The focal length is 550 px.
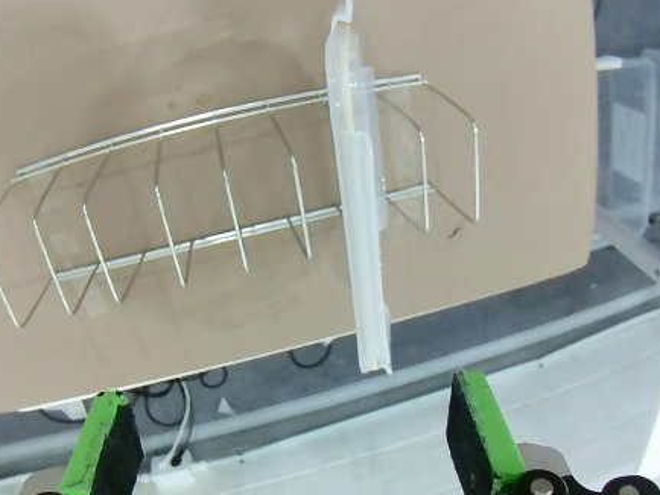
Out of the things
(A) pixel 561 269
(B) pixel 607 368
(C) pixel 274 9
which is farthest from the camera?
(B) pixel 607 368

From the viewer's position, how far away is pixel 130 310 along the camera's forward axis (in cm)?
41.8

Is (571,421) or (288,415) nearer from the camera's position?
(571,421)

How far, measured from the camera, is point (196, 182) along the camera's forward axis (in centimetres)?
38.5

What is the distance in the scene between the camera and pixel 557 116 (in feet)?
1.38

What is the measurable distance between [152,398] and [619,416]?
1.38m

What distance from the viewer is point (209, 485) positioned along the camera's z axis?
1.51 meters

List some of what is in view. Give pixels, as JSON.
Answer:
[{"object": "wire rack", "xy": [230, 202]}]

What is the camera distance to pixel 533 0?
373 millimetres

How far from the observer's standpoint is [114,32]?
1.072 feet

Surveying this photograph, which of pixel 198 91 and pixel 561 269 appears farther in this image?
pixel 561 269

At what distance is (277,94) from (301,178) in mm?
65

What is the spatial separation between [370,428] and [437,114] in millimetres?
1360

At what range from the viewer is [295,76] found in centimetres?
36.8

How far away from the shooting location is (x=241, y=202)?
39.9 cm

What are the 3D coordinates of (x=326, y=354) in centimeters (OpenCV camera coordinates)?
(-1.0, 31.3, 160.1)

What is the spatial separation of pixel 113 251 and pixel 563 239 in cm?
38.5

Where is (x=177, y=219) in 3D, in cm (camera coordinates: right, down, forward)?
(-11.1, -2.1, 39.4)
